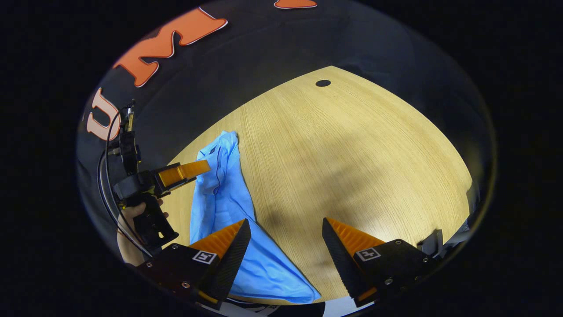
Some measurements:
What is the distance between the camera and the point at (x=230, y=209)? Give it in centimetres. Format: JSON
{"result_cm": 28.6}
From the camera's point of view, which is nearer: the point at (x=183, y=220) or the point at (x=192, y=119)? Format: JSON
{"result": "point at (x=183, y=220)"}
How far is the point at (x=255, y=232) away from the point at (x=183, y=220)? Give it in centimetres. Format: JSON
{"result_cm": 31.5}
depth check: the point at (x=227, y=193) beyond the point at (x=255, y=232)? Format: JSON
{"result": true}
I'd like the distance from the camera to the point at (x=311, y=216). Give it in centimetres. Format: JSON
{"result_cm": 22.6}
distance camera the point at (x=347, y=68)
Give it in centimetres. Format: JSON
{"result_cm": 43.2}
